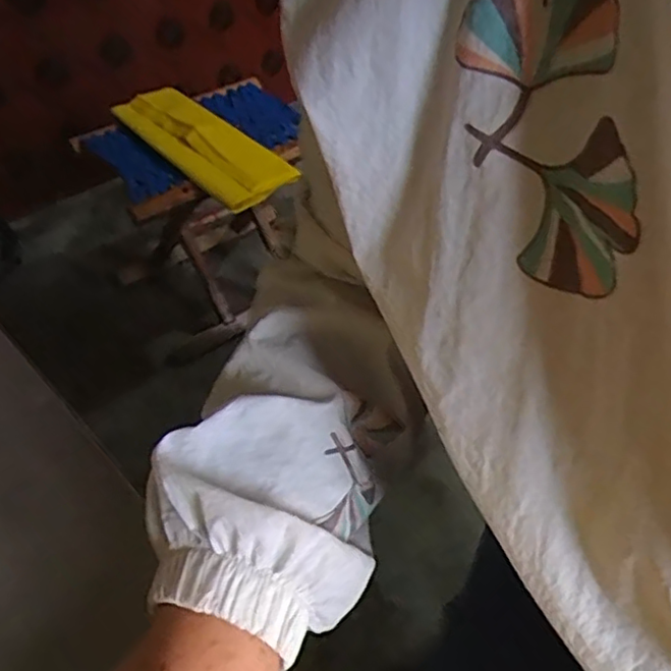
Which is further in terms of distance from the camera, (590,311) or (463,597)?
(463,597)

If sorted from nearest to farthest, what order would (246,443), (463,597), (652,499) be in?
(652,499) → (246,443) → (463,597)

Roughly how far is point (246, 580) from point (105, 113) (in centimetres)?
100.8

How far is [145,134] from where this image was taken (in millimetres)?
794

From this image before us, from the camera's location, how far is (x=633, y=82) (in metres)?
0.134

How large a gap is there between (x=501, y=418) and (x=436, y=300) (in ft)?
0.125

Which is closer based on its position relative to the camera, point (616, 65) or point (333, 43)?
point (616, 65)

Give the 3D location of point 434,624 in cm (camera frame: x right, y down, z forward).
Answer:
(5.2, 15.3, 35.3)

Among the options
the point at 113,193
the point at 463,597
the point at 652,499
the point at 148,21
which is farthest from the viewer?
the point at 113,193

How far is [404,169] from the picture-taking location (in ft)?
0.606

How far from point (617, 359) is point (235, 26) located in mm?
1175

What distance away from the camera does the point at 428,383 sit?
200 mm

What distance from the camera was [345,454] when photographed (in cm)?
26.9

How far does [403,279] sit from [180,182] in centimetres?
62.7

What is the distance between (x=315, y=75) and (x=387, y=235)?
0.053m

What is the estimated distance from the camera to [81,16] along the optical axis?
2.755 feet

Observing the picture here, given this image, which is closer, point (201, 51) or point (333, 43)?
point (333, 43)

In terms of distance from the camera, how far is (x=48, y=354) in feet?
3.284

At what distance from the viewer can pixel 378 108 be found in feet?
0.571

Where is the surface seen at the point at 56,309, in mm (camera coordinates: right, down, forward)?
(-448, -43, 1028)

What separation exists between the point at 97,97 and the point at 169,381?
18.69 inches

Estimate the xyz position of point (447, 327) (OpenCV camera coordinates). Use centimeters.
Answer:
(3.2, -0.3, 18.7)

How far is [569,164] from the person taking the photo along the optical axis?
155 millimetres
